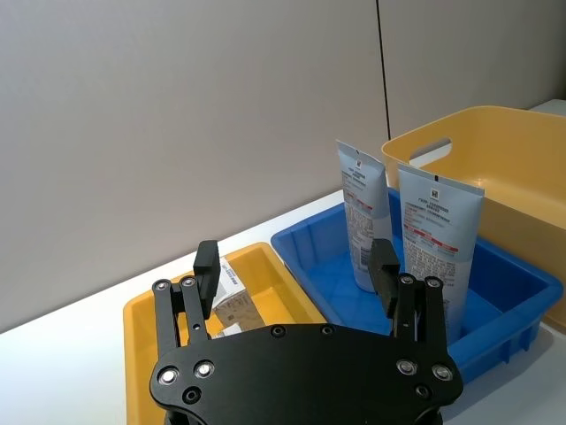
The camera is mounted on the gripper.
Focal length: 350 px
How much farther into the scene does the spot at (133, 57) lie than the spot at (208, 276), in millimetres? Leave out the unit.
223

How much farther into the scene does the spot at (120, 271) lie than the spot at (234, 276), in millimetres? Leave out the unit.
164

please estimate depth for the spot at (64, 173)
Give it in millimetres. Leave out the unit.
405

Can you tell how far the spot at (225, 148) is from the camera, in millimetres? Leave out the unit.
486

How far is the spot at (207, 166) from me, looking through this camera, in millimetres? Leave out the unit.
489

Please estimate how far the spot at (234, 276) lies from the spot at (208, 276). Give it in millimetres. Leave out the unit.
182

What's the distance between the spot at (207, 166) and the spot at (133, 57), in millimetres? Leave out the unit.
162

